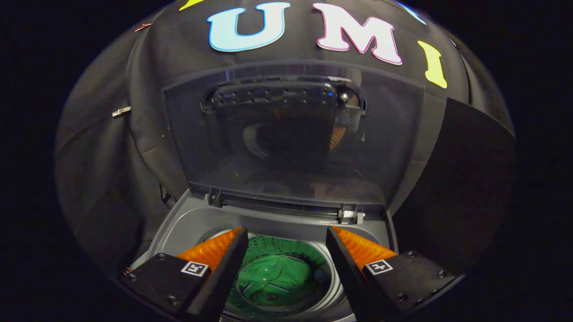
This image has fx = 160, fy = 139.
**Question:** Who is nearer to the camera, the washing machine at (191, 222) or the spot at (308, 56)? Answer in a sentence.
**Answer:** Comparing how far the washing machine at (191, 222) and the spot at (308, 56) are from the camera, the nearer is the washing machine at (191, 222).

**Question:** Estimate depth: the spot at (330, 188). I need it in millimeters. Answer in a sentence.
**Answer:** Along the camera's viewing axis, the spot at (330, 188) is 213 millimeters out.

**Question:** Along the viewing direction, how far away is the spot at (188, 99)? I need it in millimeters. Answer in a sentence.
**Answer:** The scene depth at the spot at (188, 99) is 171 millimeters.

